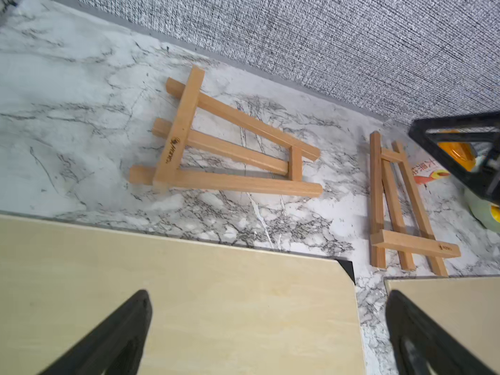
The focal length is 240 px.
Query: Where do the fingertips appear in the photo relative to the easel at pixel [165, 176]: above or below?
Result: Below.
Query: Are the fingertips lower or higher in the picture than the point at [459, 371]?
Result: Higher.
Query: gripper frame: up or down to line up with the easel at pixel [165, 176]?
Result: Down.
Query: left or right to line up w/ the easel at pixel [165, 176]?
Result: Left.
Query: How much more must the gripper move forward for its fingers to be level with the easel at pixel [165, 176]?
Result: 6.9 inches.
